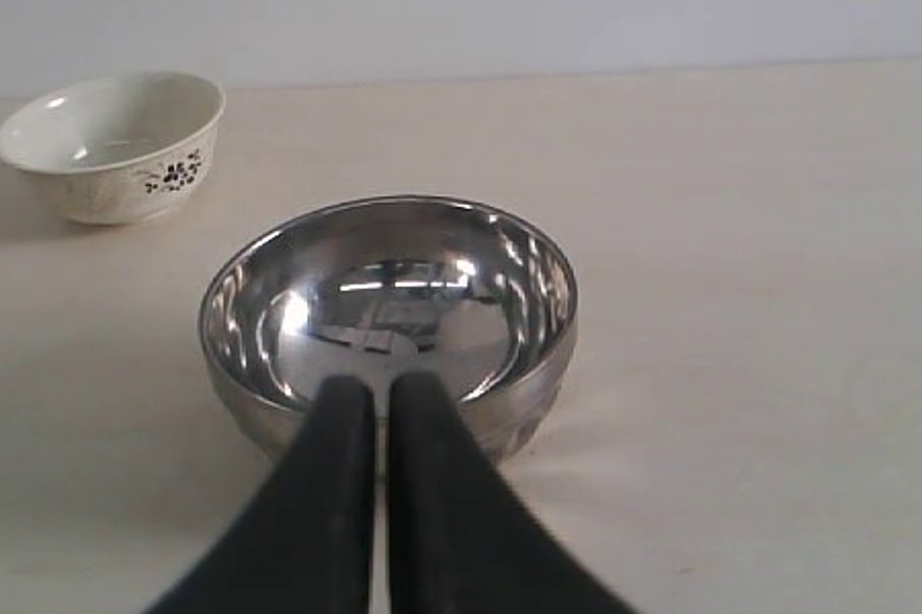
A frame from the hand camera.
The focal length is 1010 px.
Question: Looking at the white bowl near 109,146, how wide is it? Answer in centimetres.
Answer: ~11.1 centimetres.

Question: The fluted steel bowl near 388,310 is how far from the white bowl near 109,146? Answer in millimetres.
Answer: ~277 millimetres.

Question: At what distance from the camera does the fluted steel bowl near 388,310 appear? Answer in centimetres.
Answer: ~40.4 centimetres.

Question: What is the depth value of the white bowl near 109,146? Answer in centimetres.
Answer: ~61.2 centimetres.

